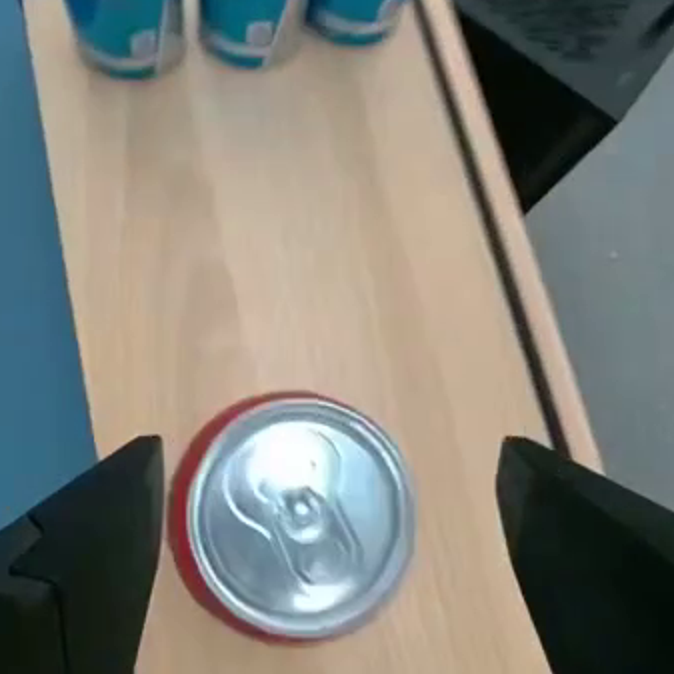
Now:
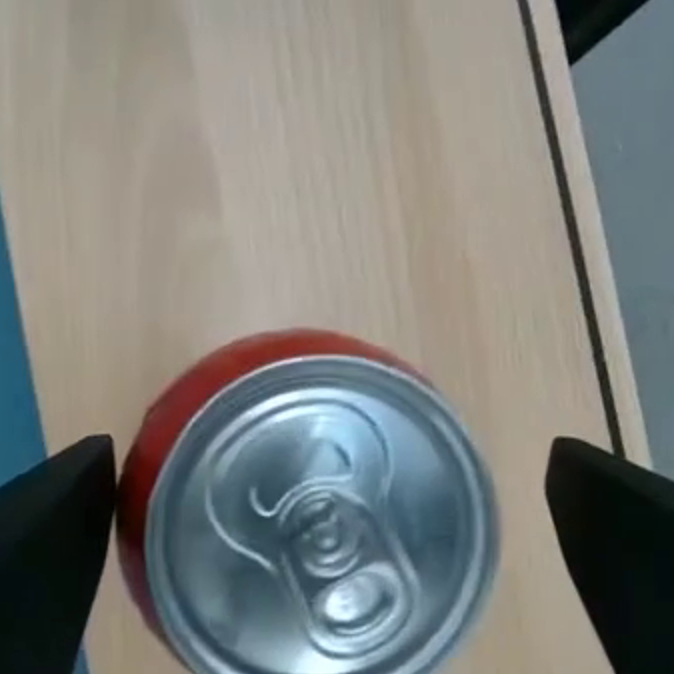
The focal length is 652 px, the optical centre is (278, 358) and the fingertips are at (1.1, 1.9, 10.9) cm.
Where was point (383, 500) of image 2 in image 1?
[338, 487]
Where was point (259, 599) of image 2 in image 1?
[261, 557]
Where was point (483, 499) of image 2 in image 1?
[404, 487]
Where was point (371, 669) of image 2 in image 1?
[338, 604]
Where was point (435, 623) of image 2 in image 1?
[376, 566]
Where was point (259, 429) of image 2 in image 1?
[258, 444]
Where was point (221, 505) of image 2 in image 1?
[235, 495]
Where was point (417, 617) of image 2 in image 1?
[364, 562]
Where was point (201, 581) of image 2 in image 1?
[224, 547]
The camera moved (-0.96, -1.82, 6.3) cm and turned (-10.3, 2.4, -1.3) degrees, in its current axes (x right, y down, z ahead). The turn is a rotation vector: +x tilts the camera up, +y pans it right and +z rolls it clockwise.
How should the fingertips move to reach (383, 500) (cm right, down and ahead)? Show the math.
Same point in image 1: (338, 487)
Lens distortion: small
With the camera's turn undone = (338, 487) rotated by (10.3, -2.4, 1.3) degrees = (308, 369)
Disparity in y = 369 - 500 = -131 px
Pixels from centre = 369 - 358 = 11 px
Depth = (focal length * move down - pixels from centre * move ahead) / disparity = (652 * (-1.82) - 11 * 6.3) / (-131) = (-1186.64 - 69.3) / (-131) = -1255.94 / (-131) = 9.6 cm
Right of the camera = (x - centre x) * depth / focal length = (383 - 278) * 9.6 / 652 = 1.5 cm
Down from the camera = (y - centre y) * depth / focal length = (500 - 358) * 9.6 / 652 = 2.1 cm
From the fingertips = (right, down, depth) - fingertips = (1.5, 2.1, 9.6) - (1.1, 1.9, 10.9) = (0.4, 0.2, -1.3) cm
Is that point where the fingertips would close? yes
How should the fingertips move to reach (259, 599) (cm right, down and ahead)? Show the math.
Same point in image 1: (261, 557)
Lens distortion: small
With the camera's turn undone = (261, 557) rotated by (10.3, -2.4, 1.3) degrees = (232, 434)
Disparity in y = 434 - 599 = -165 px
Pixels from centre = 434 - 358 = 76 px
Depth = (focal length * move down - pixels from centre * move ahead) / disparity = (652 * (-1.82) - 76 * 6.3) / (-165) = (-1186.64 - 478.8) / (-165) = -1665.44 / (-165) = 10.1 cm
Right of the camera = (x - centre x) * depth / focal length = (259 - 278) * 10.1 / 652 = -0.3 cm
Down from the camera = (y - centre y) * depth / focal length = (599 - 358) * 10.1 / 652 = 3.7 cm
From the fingertips = (right, down, depth) - fingertips = (-0.3, 3.7, 10.1) - (1.1, 1.9, 10.9) = (-1.4, 1.8, -0.8) cm
Is that point where the fingertips would close? maybe
